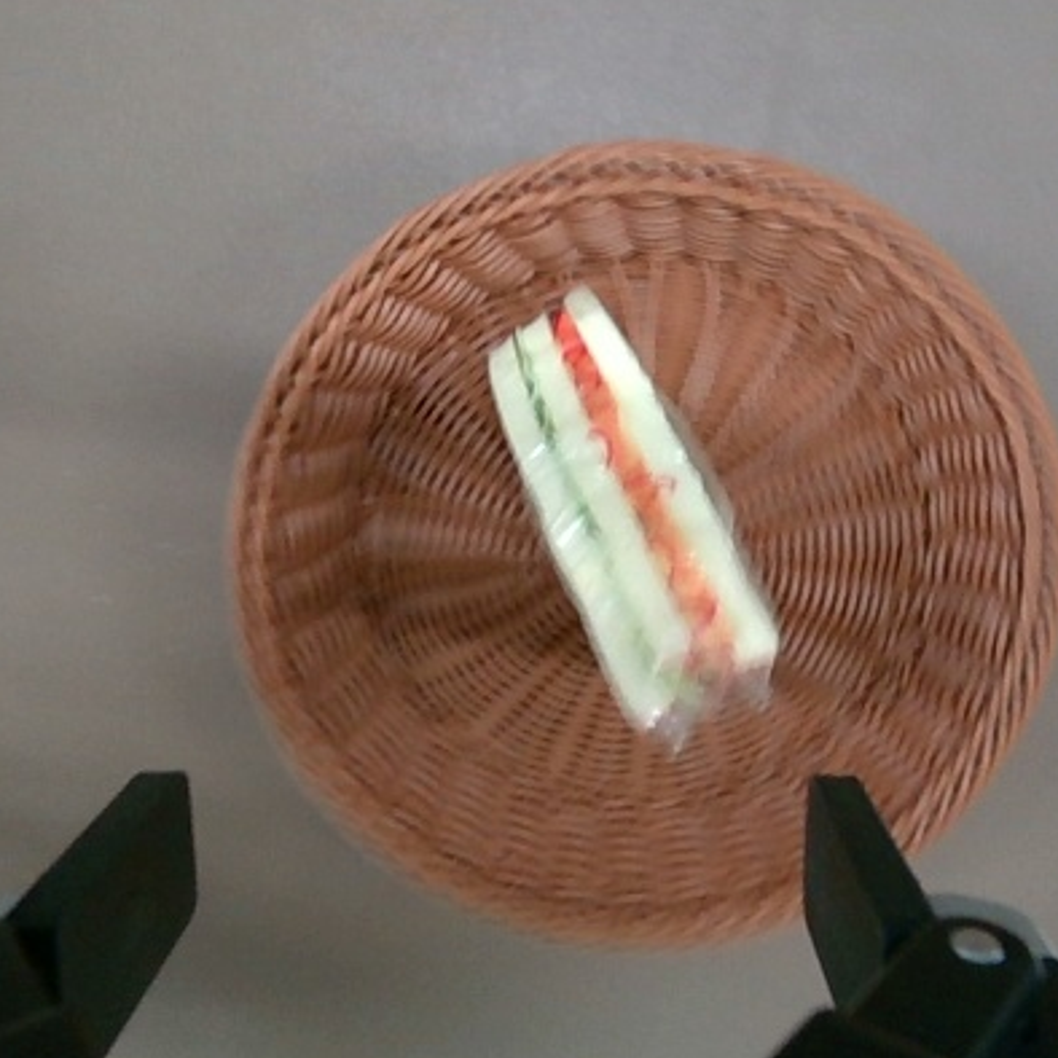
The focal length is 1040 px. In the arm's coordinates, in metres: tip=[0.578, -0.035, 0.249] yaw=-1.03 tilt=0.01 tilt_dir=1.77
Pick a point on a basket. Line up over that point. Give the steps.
Basket: at (847, 538)
Spot straight below the gripper: (549, 540)
Gap right in the picture ≈ 0.111 m
Gap up in the picture ≈ -0.019 m
Picture right, in the arm's axes = (cos(yaw), sin(yaw)) = (cos(-1.03), sin(-1.03)) = (0.515, -0.857)
Picture up, in the arm's axes = (-sin(yaw), cos(yaw)) = (0.857, 0.515)
Move = gap right × picture right + gap up × picture up = 0.111 × (0.515, -0.857) + (-0.019) × (0.857, 0.515) = (0.041, -0.105) m
Goal = tip + move = (0.578, -0.035) + (0.041, -0.105) = (0.619, -0.140) m
Distance to move = √(0.041² + (-0.105)²) = 0.113 m
Lined up before the move (within 0.02 m)? 0.113 ≥ 0.02, so no
